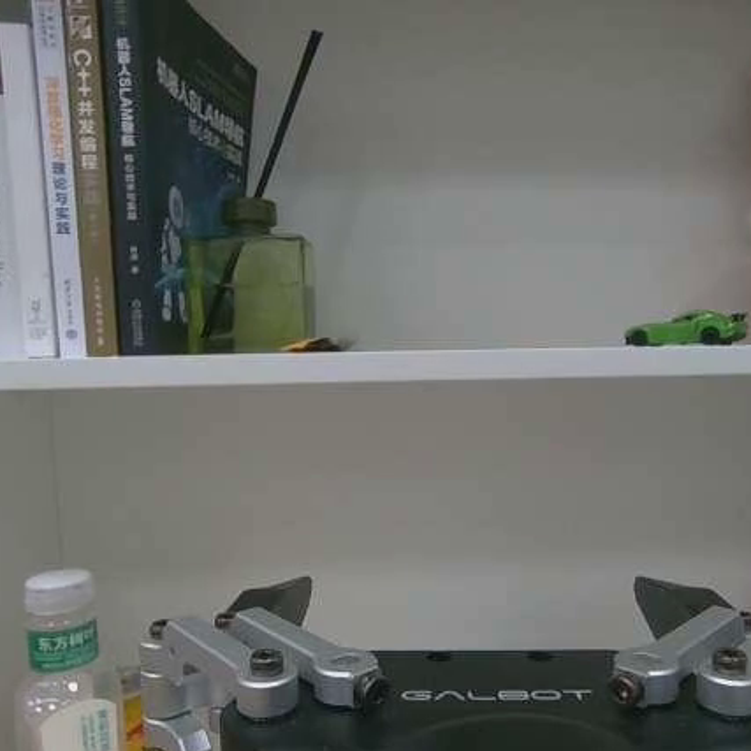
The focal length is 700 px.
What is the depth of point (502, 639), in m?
0.694
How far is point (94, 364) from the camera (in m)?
0.406
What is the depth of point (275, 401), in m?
0.655
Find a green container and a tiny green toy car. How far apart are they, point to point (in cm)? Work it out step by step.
Green container: pixel (250, 282), depth ≈ 51.9 cm
Tiny green toy car: pixel (700, 326), depth ≈ 46.7 cm
Difference across the image ≈ 32.0 cm
Depth difference = 51.9 - 46.7 = 5.2 cm
Straight-line distance = sqrt(difference across the image^2 + depth difference^2) = sqrt(32.0^2 + 5.2^2) = 32.4 cm
